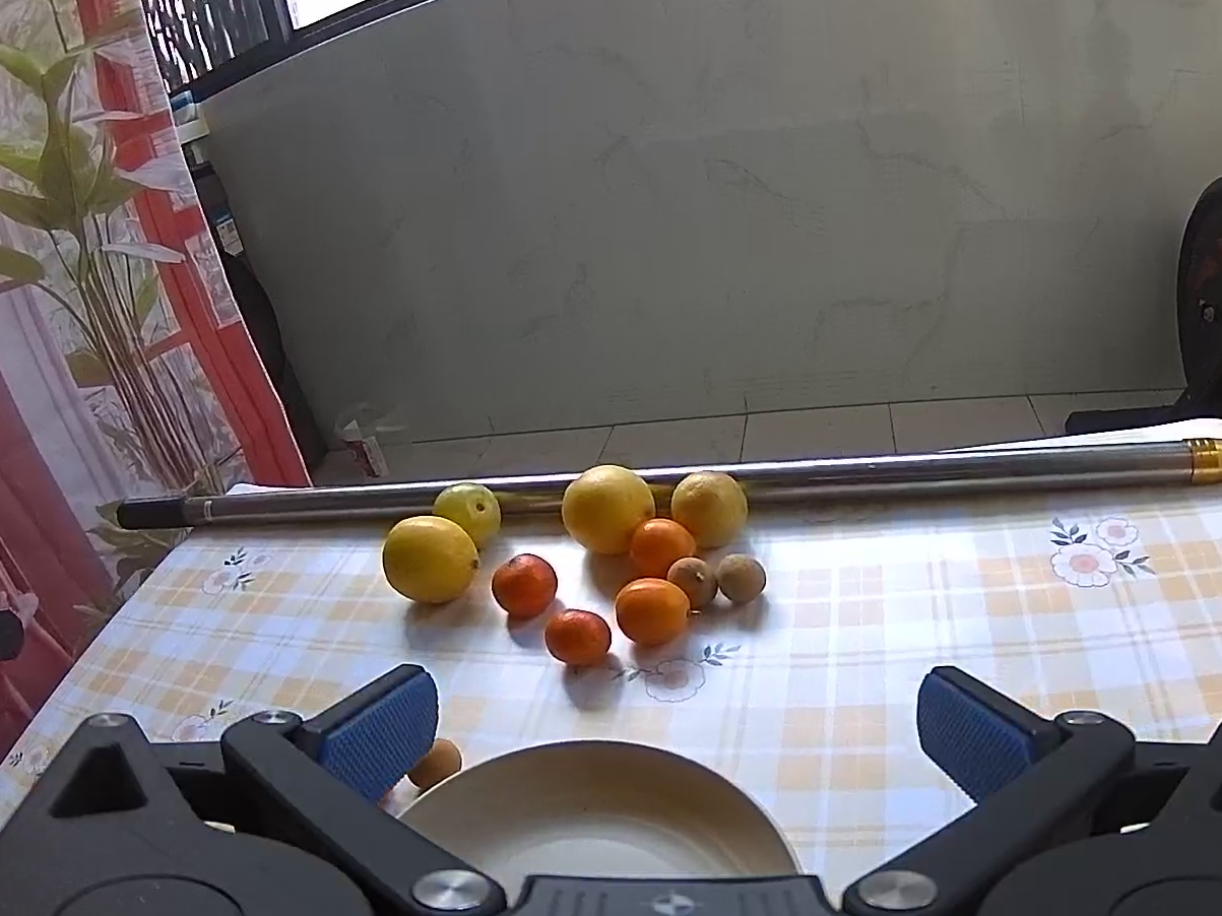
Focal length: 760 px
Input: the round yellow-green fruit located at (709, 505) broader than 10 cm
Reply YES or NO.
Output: NO
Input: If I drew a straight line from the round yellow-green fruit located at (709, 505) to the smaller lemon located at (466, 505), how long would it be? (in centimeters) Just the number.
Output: 16.8
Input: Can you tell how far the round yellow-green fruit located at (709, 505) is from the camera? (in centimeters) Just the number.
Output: 45.0
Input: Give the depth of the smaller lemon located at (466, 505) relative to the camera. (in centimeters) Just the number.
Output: 49.9
